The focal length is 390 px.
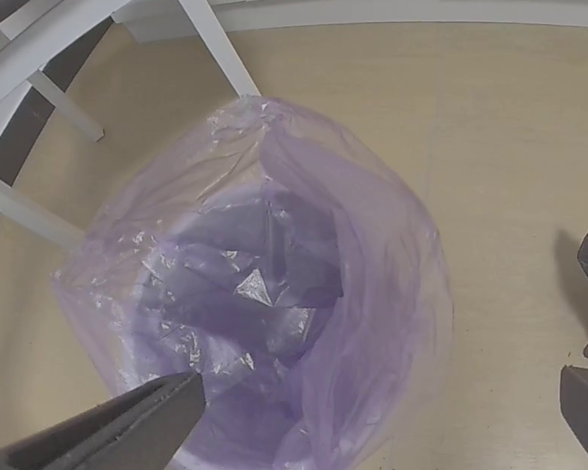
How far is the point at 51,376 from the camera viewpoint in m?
0.629

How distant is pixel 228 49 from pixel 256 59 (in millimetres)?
375

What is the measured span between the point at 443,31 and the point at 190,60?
57.0 cm

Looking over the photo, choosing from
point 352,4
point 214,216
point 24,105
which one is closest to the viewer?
point 214,216

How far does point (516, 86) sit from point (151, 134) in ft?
2.322

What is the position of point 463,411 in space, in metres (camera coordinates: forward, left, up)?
(0.405, -0.188, -0.211)

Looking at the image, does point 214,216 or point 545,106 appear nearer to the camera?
point 214,216

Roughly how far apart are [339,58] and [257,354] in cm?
57.6

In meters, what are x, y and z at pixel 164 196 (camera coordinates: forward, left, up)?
(0.305, 0.103, 0.029)

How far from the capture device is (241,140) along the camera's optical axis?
0.926 feet

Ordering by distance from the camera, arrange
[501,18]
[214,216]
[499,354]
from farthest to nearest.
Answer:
[501,18], [499,354], [214,216]

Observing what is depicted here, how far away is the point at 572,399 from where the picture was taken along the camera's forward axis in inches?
3.00

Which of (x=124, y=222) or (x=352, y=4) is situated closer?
(x=124, y=222)

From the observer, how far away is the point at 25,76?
0.338 metres

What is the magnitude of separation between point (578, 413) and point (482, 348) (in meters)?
0.394

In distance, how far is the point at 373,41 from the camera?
0.680 m

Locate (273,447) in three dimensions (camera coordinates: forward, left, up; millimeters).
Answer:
(249, 18, -143)

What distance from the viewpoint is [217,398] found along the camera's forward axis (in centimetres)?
31.3

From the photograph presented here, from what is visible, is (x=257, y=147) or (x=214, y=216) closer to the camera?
(x=257, y=147)

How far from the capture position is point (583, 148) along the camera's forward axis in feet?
1.497

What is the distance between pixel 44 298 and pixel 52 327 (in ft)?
0.220

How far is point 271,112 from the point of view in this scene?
0.876 feet

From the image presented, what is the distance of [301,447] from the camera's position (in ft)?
0.730
